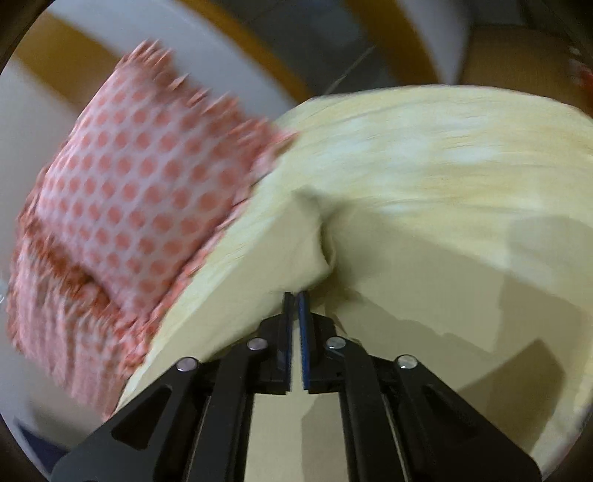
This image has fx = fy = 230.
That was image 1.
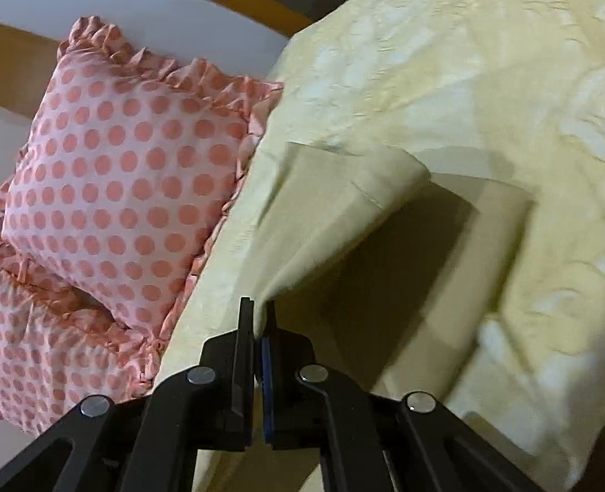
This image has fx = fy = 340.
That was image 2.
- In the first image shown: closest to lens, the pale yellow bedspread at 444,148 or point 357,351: point 357,351
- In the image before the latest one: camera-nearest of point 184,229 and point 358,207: point 358,207
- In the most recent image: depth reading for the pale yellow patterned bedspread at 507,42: 104 millimeters
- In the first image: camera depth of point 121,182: 264 millimeters
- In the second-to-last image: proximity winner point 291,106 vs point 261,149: point 261,149
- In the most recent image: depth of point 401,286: 124 millimeters
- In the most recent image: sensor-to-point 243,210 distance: 358 millimeters
